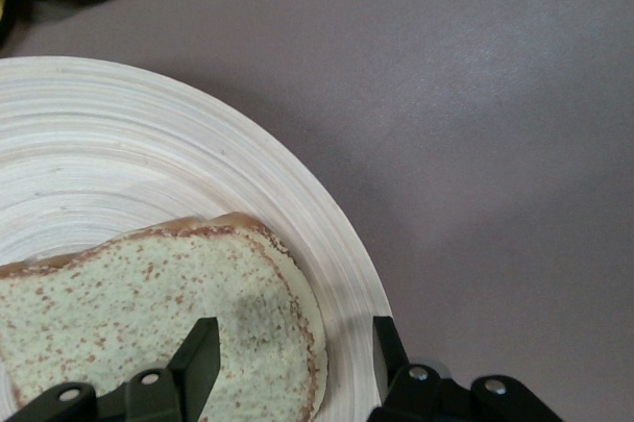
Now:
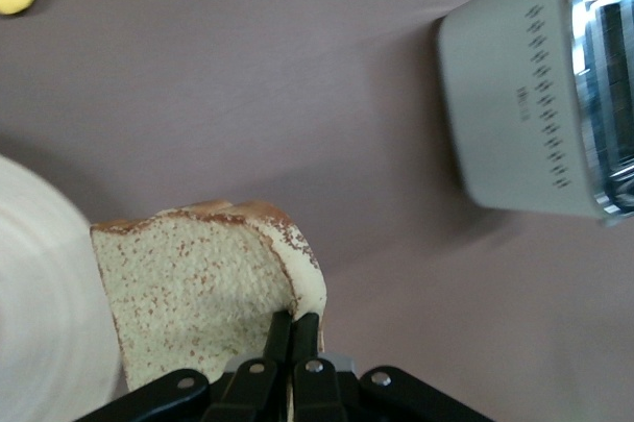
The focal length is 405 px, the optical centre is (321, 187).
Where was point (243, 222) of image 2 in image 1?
moved
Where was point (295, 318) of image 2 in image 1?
on the gripper
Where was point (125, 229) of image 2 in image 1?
moved
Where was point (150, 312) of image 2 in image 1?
moved
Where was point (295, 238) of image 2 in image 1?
moved
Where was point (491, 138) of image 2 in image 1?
out of view
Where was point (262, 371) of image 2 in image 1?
on the gripper
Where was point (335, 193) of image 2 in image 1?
out of view
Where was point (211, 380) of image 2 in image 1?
on the gripper
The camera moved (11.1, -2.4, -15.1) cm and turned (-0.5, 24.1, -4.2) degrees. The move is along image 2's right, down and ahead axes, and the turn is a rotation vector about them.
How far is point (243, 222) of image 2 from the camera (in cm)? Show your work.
In image 1: it moved, so can't triangulate
Estimated depth ≈ 15.8 cm
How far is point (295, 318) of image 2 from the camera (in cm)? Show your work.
In image 1: it moves with the camera, so can't triangulate
Estimated depth ≈ 15.3 cm
